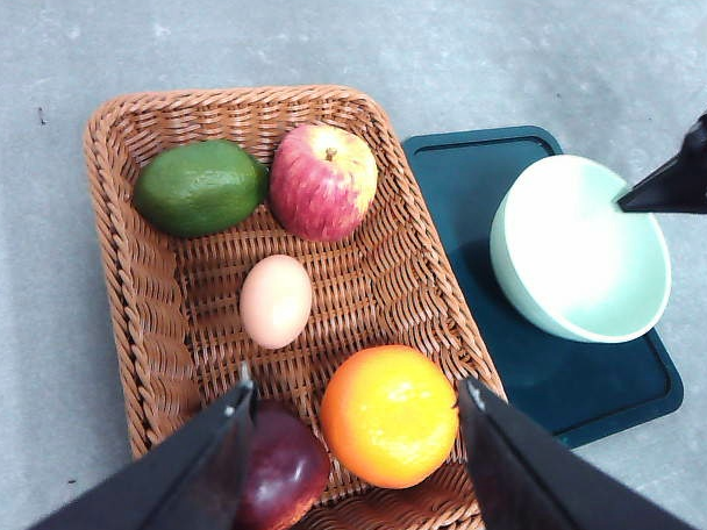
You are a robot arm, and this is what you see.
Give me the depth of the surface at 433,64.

Relative to the camera, the surface at 433,64 sits at a depth of 51.3 cm.

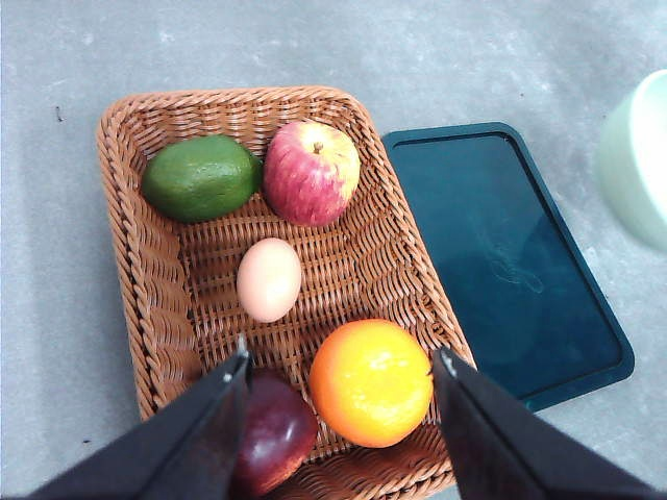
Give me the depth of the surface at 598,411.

Relative to the camera, the surface at 598,411 sits at a depth of 38.9 cm.

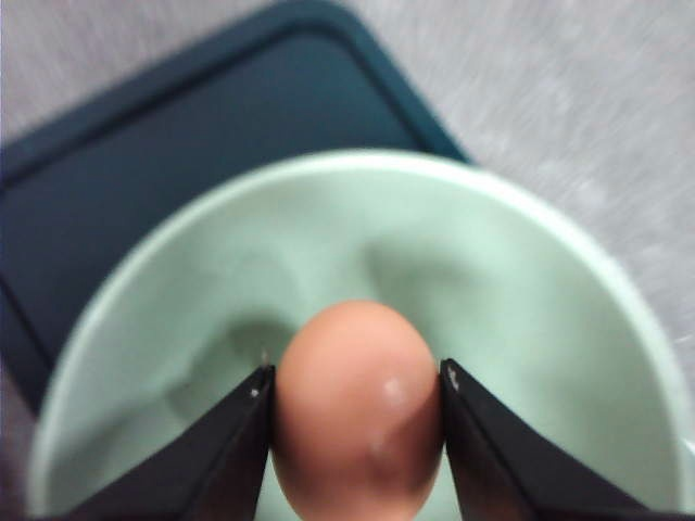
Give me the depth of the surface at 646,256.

Relative to the camera, the surface at 646,256 sits at a depth of 18.0 cm.

